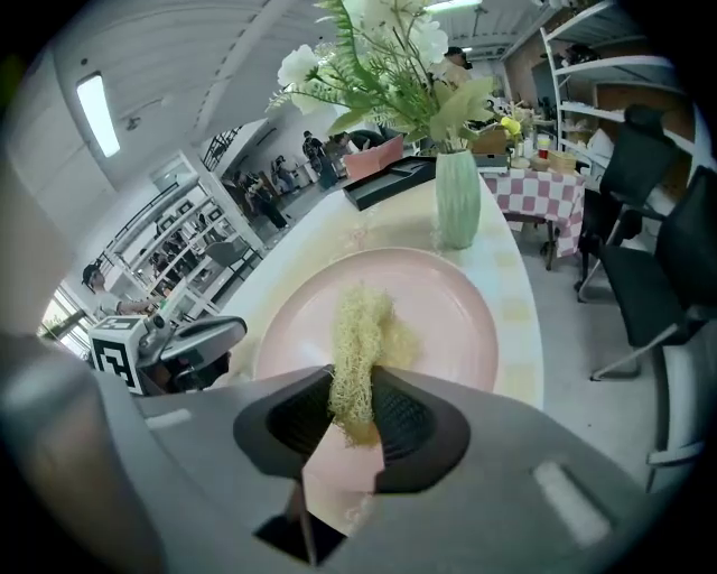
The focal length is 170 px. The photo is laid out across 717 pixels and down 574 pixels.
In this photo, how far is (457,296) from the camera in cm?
15.5

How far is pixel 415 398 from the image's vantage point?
0.06 m

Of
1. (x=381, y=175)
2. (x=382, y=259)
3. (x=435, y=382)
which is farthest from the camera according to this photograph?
(x=381, y=175)

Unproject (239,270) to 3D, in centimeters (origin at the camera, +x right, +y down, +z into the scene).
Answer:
(-193.4, -19.9, 256.2)

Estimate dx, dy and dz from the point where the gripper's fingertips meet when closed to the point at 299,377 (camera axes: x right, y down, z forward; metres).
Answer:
(-0.022, -0.002, -0.024)

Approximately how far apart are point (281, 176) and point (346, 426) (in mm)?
5483

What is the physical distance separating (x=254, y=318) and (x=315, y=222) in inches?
13.73

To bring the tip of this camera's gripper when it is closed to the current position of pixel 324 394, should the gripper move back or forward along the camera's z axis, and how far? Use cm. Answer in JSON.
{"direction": "back", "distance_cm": 2.0}

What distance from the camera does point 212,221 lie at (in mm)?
2376

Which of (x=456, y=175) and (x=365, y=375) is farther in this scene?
(x=456, y=175)

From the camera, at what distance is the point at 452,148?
13.5 cm

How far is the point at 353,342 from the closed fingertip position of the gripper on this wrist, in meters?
0.02

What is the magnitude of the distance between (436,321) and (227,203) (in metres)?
3.79

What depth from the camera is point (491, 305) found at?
14.7cm

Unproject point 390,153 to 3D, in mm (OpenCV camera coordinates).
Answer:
(348, -1212, 1343)

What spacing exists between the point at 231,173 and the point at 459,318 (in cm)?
595.4

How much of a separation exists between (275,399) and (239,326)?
15.9 cm

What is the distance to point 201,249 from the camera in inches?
92.72

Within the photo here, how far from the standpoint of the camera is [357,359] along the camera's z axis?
3.84 inches

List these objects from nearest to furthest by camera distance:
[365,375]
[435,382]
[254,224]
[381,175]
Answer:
1. [435,382]
2. [365,375]
3. [381,175]
4. [254,224]

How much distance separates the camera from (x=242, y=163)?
3.67 meters

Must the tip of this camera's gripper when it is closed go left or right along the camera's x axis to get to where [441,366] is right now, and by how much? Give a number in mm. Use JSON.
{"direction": "right", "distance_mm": 84}

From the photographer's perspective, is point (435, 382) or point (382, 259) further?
point (382, 259)

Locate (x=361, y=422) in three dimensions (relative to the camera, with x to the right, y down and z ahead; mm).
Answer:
(5, 89, 90)

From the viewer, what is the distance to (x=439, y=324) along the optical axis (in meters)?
0.15

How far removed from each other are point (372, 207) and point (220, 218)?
10.994ft

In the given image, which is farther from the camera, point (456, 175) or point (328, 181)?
point (328, 181)
